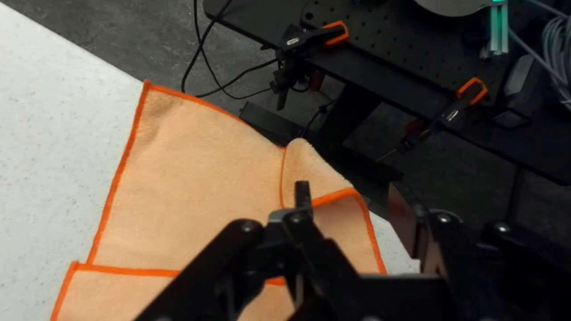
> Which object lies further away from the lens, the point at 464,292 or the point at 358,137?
The point at 358,137.
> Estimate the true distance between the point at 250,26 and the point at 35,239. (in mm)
362 mm.
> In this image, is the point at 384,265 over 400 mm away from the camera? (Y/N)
N.
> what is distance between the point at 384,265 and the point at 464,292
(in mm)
223 mm.
